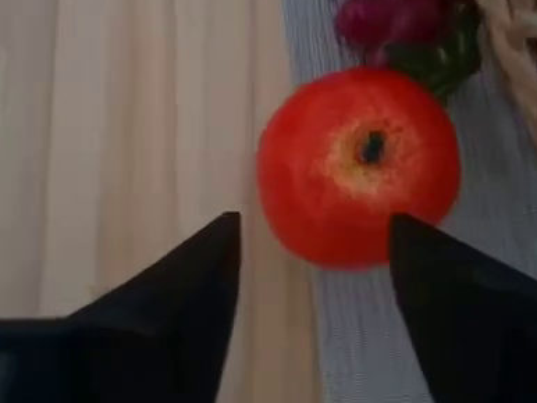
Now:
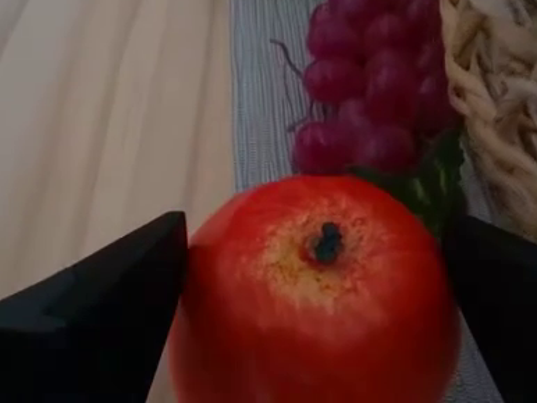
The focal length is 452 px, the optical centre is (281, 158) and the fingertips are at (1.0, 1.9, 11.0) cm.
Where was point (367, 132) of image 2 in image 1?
[401, 6]
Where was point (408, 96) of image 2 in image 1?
out of view
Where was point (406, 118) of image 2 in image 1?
out of view
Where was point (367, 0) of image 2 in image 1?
out of view
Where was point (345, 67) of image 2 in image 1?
out of view
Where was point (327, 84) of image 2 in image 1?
out of view
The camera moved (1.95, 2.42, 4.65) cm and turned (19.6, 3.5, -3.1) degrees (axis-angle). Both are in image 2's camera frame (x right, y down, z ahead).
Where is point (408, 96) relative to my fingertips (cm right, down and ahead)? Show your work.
In image 1: out of view, so can't triangulate
Depth ~ 13.3 cm
Right of the camera = (x - centre x) * depth / focal length = (408 - 281) * 13.3 / 452 = 3.7 cm
Down from the camera = (y - centre y) * depth / focal length = (96 - 158) * 13.3 / 452 = -1.8 cm
From the fingertips = (right, down, depth) - fingertips = (3.7, -1.8, 13.3) - (1.0, 1.9, 11.0) = (2.7, -3.7, 2.3) cm
Between the fingers? no
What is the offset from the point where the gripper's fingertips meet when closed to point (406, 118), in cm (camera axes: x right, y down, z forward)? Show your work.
In image 1: out of view, so can't triangulate
Depth ~ 13.3 cm
Right of the camera = (x - centre x) * depth / focal length = (406 - 281) * 13.3 / 452 = 3.7 cm
Down from the camera = (y - centre y) * depth / focal length = (118 - 158) * 13.3 / 452 = -1.2 cm
From the fingertips = (right, down, depth) - fingertips = (3.7, -1.2, 13.3) - (1.0, 1.9, 11.0) = (2.7, -3.1, 2.3) cm
Between the fingers? no
